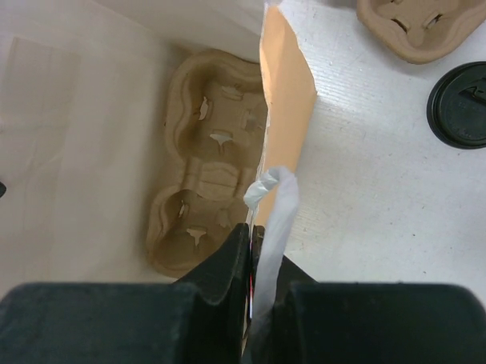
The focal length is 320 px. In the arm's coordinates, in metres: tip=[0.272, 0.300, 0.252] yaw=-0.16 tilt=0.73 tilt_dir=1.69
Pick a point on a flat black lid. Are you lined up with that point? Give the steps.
Flat black lid: pixel (472, 94)
Going straight down, the gripper lands at: (298, 173)
Offset right in the image ~ 0.178 m
Offset up in the image ~ 0.089 m
Image right, in the arm's axes = (cos(yaw), sin(yaw)) = (cos(-0.16), sin(-0.16)) = (0.987, -0.159)
Image up, in the arm's axes = (-sin(yaw), cos(yaw)) = (0.159, 0.987)
Move = offset right * image right + offset up * image up = 0.178 * (0.987, -0.159) + 0.089 * (0.159, 0.987) = (0.190, 0.060) m
Target = tip + move = (0.272, 0.300) + (0.190, 0.060) = (0.462, 0.360) m
Length of the move = sqrt(0.190**2 + 0.060**2) = 0.199 m
Lined up (within 0.02 m)? 0.199 >= 0.02, so no
